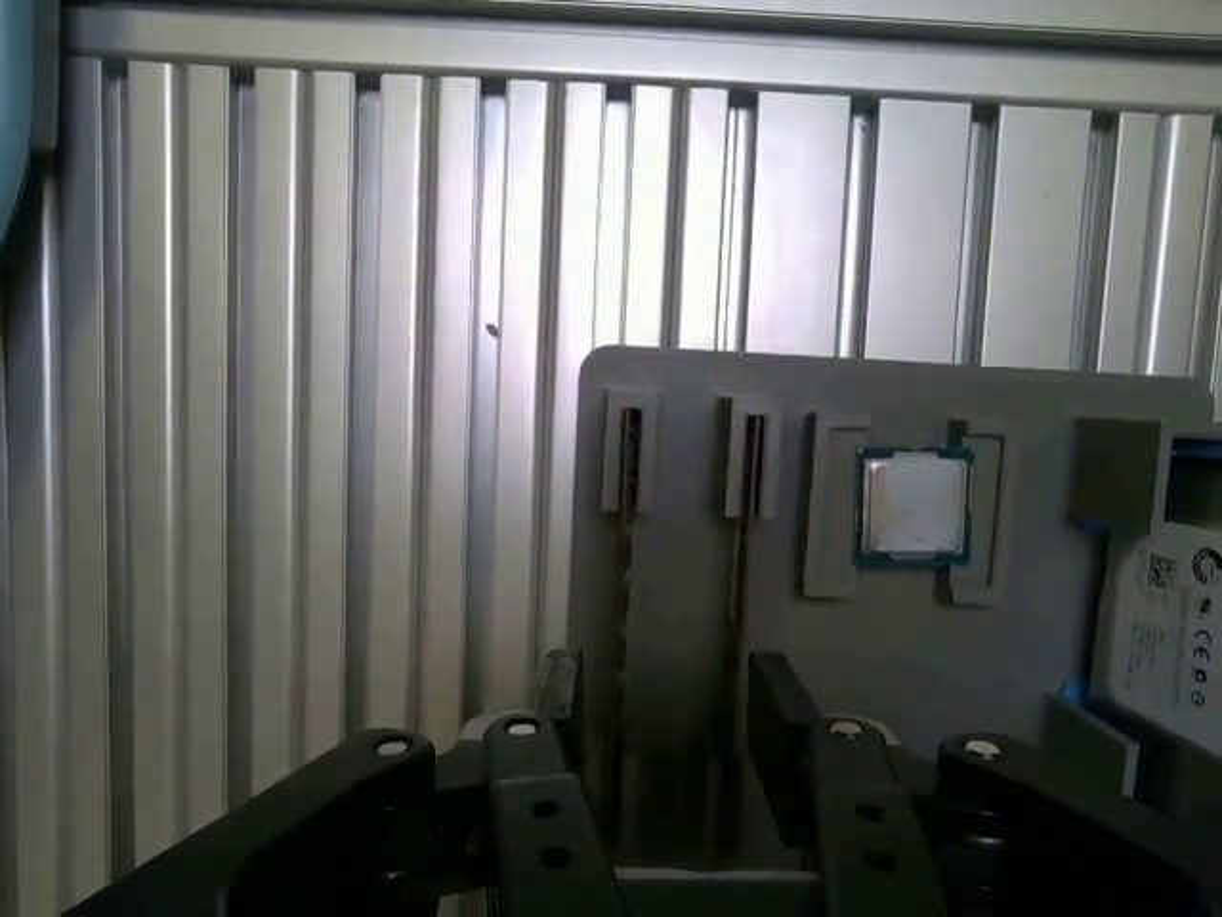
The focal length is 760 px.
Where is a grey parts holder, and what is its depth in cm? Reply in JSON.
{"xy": [728, 562], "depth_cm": 24.3}
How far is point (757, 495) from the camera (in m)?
0.223
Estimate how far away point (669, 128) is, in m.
0.240
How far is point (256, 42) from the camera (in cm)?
23.6
